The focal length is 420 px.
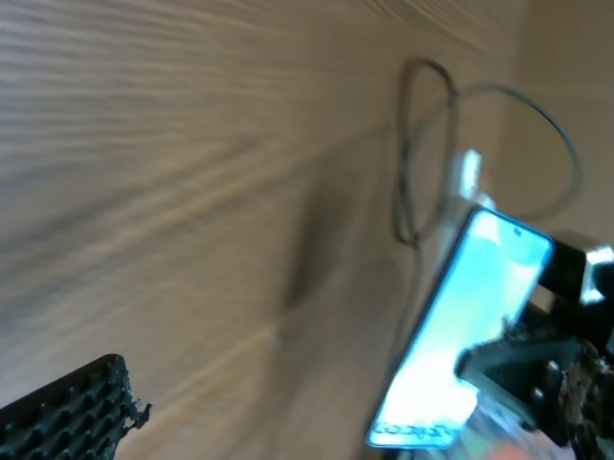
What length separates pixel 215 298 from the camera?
8.78 inches

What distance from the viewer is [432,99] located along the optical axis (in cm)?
44.0

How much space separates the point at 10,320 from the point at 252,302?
128mm

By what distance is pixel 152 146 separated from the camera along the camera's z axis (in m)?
0.171

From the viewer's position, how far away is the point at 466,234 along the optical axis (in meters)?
0.241

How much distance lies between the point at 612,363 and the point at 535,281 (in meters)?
0.076

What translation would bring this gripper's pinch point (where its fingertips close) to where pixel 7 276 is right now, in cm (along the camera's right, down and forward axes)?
(-10.1, -1.9, 4.3)

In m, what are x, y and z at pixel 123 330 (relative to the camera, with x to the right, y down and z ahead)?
(-0.077, 0.042, 0.179)

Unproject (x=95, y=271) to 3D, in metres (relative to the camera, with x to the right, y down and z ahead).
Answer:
(-0.080, 0.016, 0.163)

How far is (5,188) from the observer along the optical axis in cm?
13.2

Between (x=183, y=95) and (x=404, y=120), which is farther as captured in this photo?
(x=404, y=120)

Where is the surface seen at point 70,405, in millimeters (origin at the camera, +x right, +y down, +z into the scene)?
(-44, 33, 80)

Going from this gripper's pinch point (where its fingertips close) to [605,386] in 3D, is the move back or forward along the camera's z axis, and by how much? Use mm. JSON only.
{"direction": "back", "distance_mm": 20}

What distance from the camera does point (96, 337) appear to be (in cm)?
17.0

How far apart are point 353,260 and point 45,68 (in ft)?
0.882

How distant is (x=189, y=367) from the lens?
21.8 centimetres

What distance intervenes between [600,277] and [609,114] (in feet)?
2.097

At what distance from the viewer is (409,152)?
41.8 cm

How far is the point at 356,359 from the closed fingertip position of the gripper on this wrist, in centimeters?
34.4

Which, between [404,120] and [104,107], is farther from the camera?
[404,120]

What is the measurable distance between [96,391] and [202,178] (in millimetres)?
123

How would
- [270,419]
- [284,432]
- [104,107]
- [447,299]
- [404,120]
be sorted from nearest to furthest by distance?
[104,107] < [447,299] < [270,419] < [284,432] < [404,120]

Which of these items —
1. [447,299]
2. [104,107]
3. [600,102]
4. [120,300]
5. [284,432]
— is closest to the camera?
[104,107]

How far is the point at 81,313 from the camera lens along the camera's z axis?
0.162 metres

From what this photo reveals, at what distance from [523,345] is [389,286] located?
205 mm

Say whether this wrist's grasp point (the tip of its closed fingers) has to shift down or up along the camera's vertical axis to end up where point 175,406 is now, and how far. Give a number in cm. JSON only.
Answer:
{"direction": "down", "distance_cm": 5.7}
